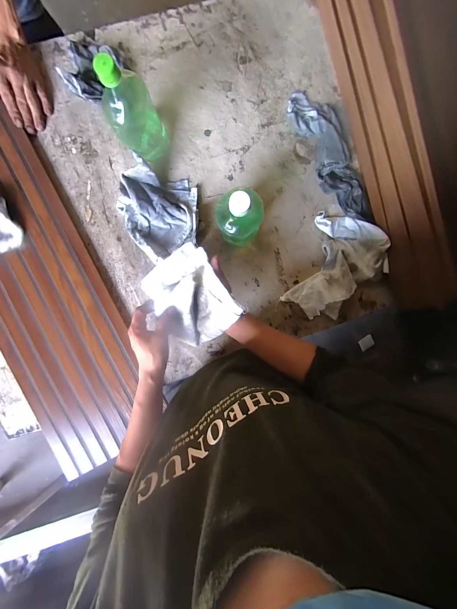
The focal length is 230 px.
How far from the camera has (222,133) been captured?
52.8 centimetres

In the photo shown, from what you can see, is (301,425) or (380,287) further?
(380,287)

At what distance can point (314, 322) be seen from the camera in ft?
1.766

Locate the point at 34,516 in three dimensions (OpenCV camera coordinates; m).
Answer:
(-0.867, 0.944, 1.040)

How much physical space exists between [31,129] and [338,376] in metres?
0.765

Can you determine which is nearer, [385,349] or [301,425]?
[301,425]

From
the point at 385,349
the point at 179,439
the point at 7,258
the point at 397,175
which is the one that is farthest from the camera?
the point at 385,349

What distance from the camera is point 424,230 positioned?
0.414 metres

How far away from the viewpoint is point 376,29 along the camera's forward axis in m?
0.400

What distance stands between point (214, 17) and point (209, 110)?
0.215 m

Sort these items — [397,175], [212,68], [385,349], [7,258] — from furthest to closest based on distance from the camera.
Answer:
1. [385,349]
2. [212,68]
3. [7,258]
4. [397,175]

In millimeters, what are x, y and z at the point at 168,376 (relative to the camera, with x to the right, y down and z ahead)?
(-133, 159, 514)

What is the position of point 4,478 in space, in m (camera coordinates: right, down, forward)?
(-1.226, 0.949, 1.273)

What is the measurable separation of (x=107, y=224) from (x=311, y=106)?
1.752 feet

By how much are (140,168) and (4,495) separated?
1.863m

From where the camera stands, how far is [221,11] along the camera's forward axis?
53.3 cm

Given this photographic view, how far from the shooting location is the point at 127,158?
520 mm

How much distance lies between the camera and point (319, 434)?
7.60 inches

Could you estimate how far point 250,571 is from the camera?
151 mm

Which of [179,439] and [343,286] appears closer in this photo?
[179,439]

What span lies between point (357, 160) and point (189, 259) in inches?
18.54

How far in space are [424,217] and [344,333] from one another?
3.821ft

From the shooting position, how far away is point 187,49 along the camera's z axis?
0.528 m
